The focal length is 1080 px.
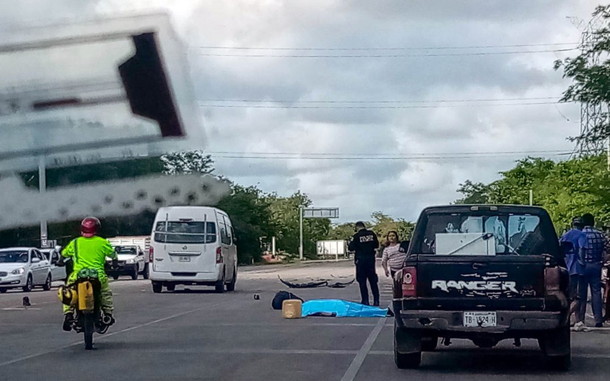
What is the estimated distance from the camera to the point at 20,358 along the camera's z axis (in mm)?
13586

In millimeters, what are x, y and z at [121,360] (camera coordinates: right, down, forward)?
(-2227, 2066, 13078)

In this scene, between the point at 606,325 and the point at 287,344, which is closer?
the point at 287,344

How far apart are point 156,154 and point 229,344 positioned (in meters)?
28.6

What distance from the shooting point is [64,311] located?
14.7m

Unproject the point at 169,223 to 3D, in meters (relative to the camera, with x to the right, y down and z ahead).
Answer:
(-3.99, 0.97, 31.81)

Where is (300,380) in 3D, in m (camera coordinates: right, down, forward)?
(-0.04, 1.97, 11.16)

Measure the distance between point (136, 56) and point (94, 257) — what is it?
13996mm

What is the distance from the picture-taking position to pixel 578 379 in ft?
37.6

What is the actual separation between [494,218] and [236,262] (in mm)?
23832

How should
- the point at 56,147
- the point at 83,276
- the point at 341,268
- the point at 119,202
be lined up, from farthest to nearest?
the point at 341,268 → the point at 119,202 → the point at 56,147 → the point at 83,276

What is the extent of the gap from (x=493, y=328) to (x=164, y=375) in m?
3.56

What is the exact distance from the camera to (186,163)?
2933 inches

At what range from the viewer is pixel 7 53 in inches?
1107

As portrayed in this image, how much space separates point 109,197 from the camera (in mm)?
50094

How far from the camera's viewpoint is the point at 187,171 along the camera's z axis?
2867 inches

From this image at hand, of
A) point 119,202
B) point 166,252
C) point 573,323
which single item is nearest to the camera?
point 573,323

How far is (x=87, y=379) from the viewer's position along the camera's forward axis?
37.3 ft

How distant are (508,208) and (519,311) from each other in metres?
1.37

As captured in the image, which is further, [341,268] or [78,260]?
[341,268]

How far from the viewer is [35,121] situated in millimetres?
32719

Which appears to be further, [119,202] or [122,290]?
[119,202]

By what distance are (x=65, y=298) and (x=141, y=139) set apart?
19702 mm
